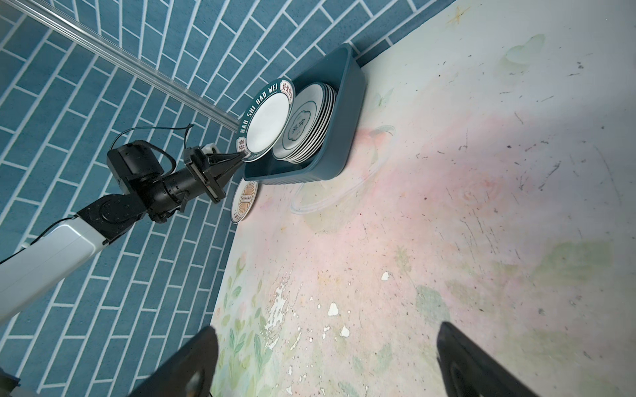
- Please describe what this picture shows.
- A robotic arm with a gripper reaches towards a plate at a bin of plates, which rests on a worn, stained surface beside a tiled wall.
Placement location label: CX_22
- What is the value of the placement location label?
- The placement location label is CX_22.
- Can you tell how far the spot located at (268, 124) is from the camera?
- 0.477 m.
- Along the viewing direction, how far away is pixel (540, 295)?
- 0.186 m.
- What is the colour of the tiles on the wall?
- Greyish blue
